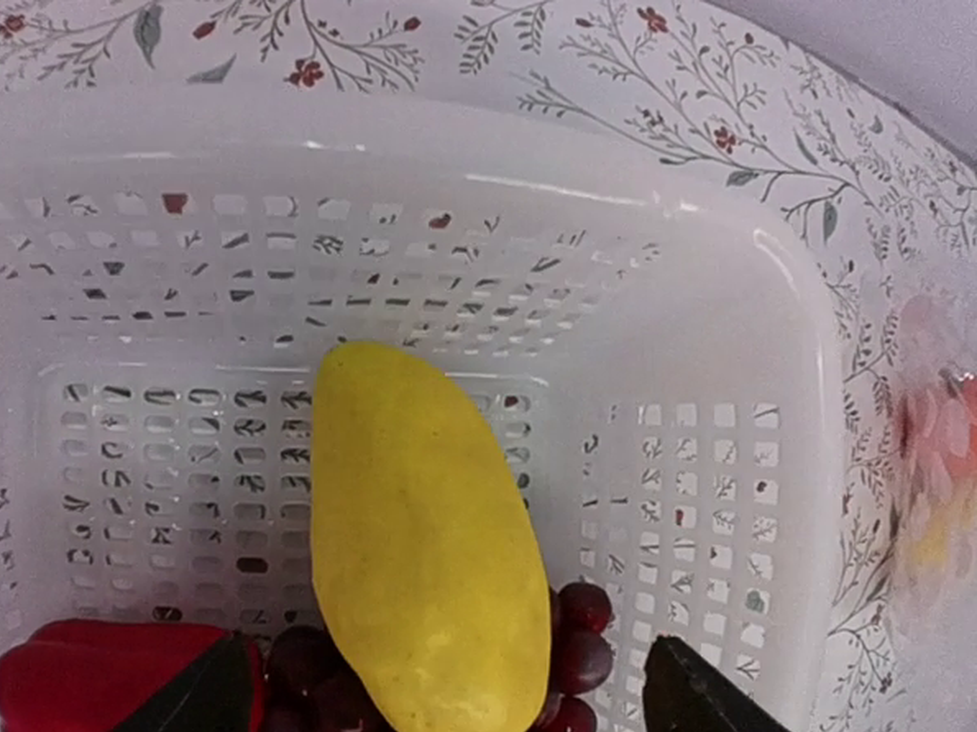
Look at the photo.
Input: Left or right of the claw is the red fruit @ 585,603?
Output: right
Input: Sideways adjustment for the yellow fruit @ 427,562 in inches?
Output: left: 0.2
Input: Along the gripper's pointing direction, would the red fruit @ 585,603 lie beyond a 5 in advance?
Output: No
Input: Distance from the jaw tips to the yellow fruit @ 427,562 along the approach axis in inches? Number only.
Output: 1.2
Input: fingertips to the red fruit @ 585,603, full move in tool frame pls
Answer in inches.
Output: right: 1.8, down: 1.9, forward: 2.4
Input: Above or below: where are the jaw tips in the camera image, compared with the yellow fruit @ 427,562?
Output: Below
